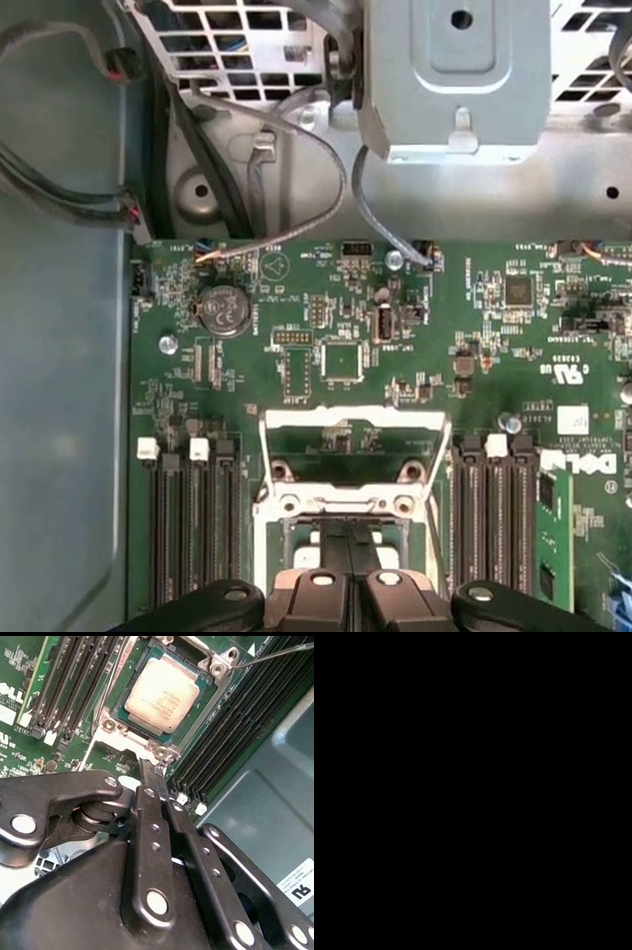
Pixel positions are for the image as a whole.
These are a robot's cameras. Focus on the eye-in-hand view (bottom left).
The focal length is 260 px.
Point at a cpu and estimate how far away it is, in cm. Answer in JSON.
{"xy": [162, 694], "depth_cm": 17.9}
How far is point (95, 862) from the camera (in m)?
0.07
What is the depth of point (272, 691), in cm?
18.5
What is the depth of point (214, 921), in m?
0.07
